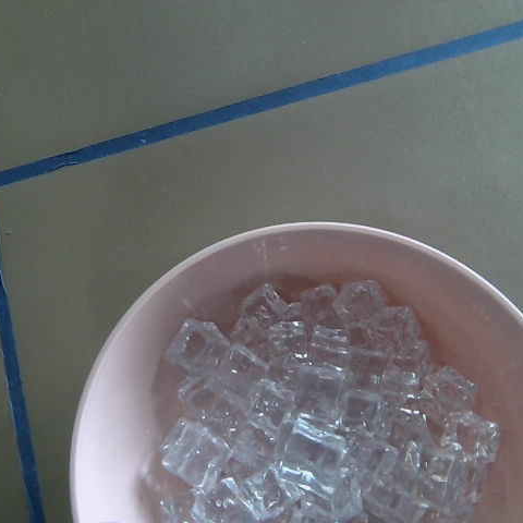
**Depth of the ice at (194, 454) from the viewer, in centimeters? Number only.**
24

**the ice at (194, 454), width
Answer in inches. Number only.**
1

